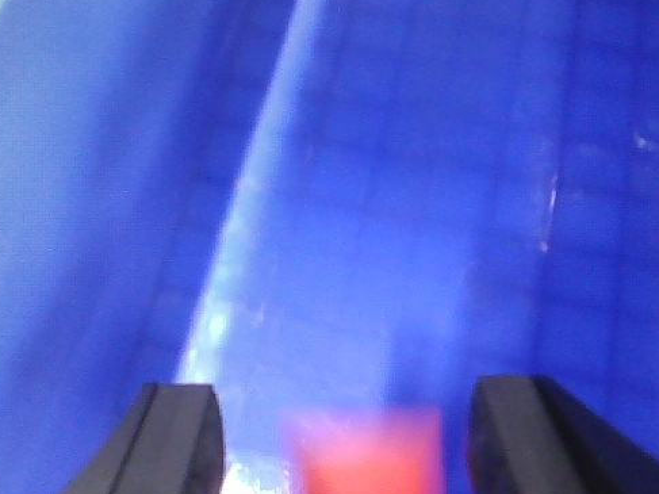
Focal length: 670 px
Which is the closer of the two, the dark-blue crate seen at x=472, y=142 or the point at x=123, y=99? point at x=123, y=99
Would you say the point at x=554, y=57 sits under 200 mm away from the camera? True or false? False.
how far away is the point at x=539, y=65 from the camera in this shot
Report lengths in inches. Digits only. 14.7
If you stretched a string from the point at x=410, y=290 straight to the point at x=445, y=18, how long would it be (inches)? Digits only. 6.6
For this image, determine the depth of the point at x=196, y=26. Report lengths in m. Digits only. 0.331
